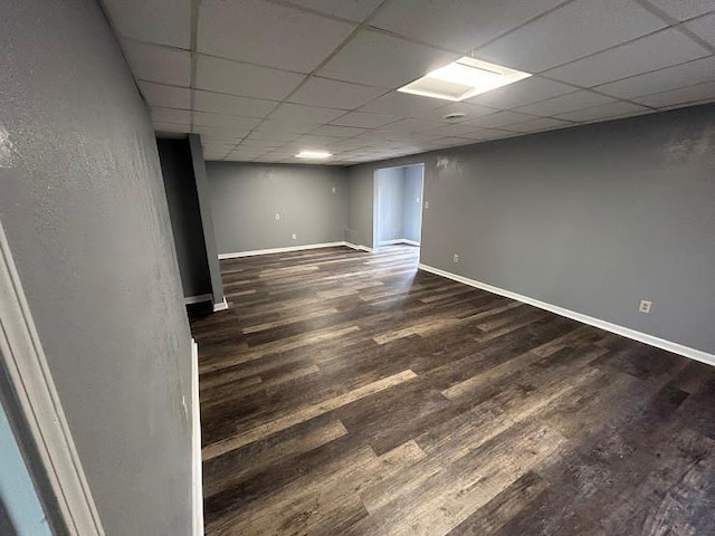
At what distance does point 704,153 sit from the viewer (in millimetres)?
2535

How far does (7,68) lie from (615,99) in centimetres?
335

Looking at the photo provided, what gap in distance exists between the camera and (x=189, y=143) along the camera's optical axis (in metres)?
3.49

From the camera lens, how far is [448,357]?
109 inches

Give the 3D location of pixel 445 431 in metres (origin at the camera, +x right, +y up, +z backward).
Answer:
(0.58, -1.09, -1.93)

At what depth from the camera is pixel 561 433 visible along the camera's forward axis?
6.26ft

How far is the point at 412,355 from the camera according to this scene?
2.79 m

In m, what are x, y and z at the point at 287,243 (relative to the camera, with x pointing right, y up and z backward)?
(-1.77, 0.61, -7.39)

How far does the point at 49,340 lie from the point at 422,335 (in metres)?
3.06

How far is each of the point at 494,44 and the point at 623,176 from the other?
261 cm

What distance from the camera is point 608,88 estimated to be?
81.3 inches

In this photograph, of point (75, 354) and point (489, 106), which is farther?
point (489, 106)

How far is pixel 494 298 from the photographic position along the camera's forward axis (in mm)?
4250

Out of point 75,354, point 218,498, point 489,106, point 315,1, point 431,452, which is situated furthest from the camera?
point 489,106

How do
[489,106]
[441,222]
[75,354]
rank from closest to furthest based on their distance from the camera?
[75,354] < [489,106] < [441,222]

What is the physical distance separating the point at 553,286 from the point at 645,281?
88cm

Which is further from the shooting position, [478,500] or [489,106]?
[489,106]

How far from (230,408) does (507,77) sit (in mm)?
2994

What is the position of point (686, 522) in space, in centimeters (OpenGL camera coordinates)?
(159, -123, -141)

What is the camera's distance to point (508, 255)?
423 cm

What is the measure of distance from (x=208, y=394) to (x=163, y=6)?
2336 millimetres

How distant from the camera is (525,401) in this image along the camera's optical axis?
2.19 metres

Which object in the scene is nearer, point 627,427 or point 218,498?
point 218,498
